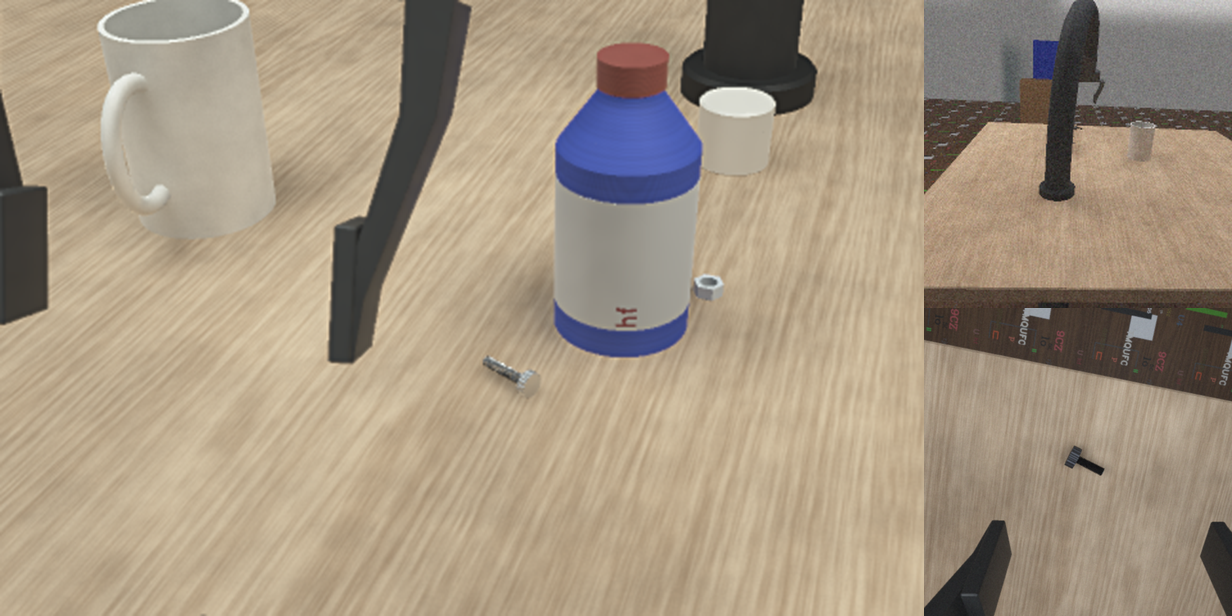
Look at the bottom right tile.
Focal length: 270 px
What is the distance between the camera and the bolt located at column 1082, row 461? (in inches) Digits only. 9.2
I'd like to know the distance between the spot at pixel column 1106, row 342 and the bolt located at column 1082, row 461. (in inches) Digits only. 33.9
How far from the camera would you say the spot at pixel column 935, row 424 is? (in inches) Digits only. 9.4
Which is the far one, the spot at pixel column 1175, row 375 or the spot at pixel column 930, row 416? spot at pixel column 1175, row 375
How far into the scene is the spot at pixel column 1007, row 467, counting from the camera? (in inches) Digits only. 9.7
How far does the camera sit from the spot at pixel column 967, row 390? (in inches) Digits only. 9.2
